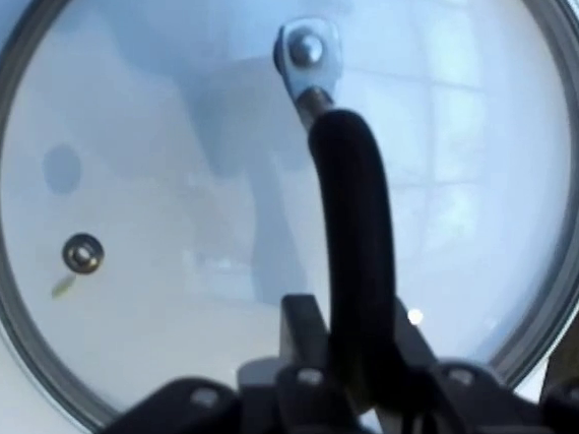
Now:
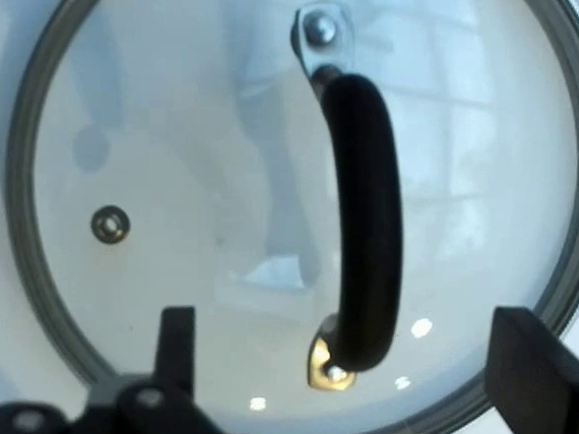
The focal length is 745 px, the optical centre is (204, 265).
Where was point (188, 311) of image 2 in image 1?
moved
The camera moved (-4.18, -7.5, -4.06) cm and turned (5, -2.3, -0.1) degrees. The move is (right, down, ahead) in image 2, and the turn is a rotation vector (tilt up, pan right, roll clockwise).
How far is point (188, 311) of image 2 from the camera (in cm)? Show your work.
Same point in image 1: it moved, so can't triangulate
Estimated depth ≈ 15.8 cm
